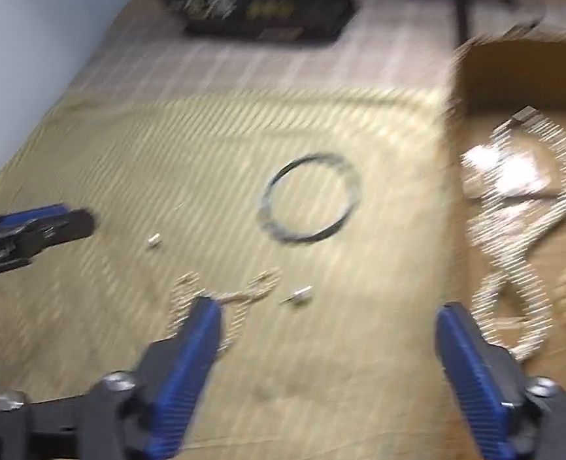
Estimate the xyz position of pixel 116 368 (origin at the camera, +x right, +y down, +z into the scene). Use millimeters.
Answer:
(-129, 106, 276)

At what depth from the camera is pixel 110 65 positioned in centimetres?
50.7

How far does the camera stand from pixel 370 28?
35.8 cm

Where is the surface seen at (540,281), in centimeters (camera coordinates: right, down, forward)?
(14.5, 3.2, 19.5)

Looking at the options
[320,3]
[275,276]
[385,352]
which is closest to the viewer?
[385,352]

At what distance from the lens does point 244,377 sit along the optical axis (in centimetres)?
24.0

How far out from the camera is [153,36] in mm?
505

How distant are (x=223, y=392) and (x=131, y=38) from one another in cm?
51.9

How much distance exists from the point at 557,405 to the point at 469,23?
1.064 ft

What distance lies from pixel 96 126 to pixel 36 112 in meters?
0.171

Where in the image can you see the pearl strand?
(223, 296)

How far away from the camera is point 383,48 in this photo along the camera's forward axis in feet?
1.109

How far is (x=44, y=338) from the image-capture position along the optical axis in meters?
0.315

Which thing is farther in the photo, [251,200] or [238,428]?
[251,200]

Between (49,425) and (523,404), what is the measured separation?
98 millimetres

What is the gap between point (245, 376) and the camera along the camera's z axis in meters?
0.240

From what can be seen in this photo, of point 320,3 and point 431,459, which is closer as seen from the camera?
point 431,459

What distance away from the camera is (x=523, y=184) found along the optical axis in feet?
0.727

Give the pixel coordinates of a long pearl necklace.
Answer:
(530,227)
